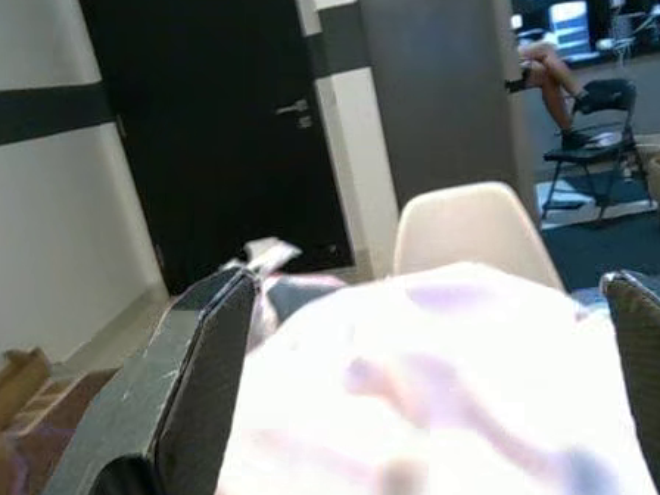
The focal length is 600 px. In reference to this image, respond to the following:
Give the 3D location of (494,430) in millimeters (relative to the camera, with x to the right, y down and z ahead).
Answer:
(67, 75, 244)

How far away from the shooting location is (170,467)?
0.074 meters

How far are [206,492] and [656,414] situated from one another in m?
0.066

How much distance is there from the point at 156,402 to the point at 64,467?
0.037ft

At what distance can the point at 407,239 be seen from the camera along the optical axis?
1286 millimetres

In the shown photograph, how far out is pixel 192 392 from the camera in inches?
3.15

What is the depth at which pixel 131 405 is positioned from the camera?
7.5 centimetres

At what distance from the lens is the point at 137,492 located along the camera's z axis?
7.0 cm

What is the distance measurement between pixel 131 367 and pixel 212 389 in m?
0.012

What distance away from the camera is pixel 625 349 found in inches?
3.91

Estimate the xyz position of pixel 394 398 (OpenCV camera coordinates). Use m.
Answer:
(0.029, 0.068, 0.273)

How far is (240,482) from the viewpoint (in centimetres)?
26.8

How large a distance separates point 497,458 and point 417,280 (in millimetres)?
119

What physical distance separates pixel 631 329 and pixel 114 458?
0.255 ft

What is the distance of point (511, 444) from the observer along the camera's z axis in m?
0.237

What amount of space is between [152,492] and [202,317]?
0.082 ft

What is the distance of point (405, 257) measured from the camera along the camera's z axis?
1283 mm

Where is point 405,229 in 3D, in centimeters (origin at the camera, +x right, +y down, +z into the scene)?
(16.5, -4.1, 129.2)
